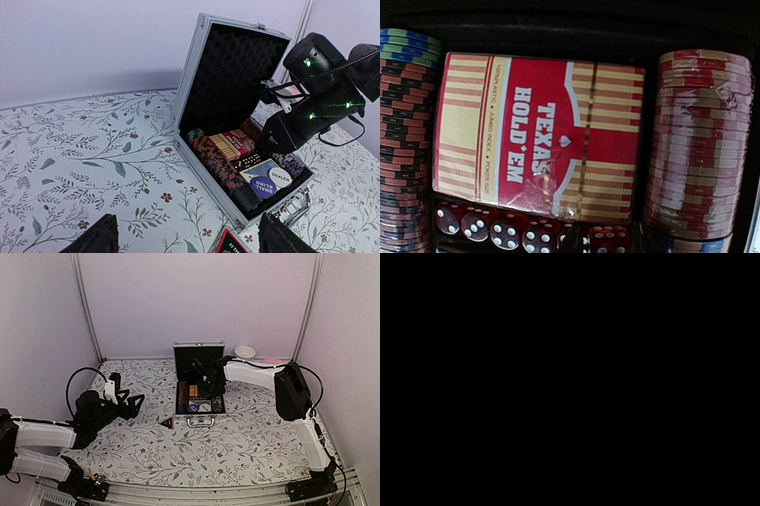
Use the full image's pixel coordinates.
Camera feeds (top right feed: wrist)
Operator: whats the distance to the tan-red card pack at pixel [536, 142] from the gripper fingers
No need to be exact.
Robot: 5 cm.
